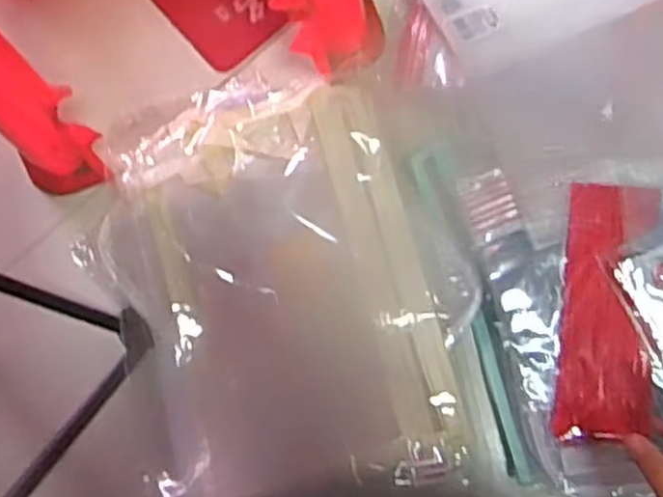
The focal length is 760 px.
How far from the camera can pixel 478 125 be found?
0.716 meters

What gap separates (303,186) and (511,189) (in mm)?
194

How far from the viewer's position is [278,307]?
0.716m

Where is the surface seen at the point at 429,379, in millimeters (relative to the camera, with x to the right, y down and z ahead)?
(91, 121, 702)

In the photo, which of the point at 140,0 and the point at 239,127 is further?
the point at 140,0

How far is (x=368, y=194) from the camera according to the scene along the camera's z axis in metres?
0.723

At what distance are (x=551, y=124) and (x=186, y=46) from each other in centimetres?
39.1

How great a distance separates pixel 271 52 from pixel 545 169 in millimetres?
311

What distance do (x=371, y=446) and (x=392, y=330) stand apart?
10.6 cm

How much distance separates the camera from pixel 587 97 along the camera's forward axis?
2.288ft

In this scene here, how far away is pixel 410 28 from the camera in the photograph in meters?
0.759

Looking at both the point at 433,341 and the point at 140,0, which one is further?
the point at 140,0

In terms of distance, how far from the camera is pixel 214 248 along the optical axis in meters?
0.718

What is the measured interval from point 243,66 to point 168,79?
8.2cm

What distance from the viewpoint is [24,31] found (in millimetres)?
823

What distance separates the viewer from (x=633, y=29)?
71.1cm

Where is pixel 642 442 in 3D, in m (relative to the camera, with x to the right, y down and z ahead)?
(0.230, 0.144, 0.559)

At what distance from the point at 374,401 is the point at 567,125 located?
1.026ft

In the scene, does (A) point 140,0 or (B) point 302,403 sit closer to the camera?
(B) point 302,403

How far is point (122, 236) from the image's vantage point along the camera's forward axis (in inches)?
28.62

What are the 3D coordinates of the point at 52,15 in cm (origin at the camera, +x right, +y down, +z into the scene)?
(-30.4, -25.4, 82.3)
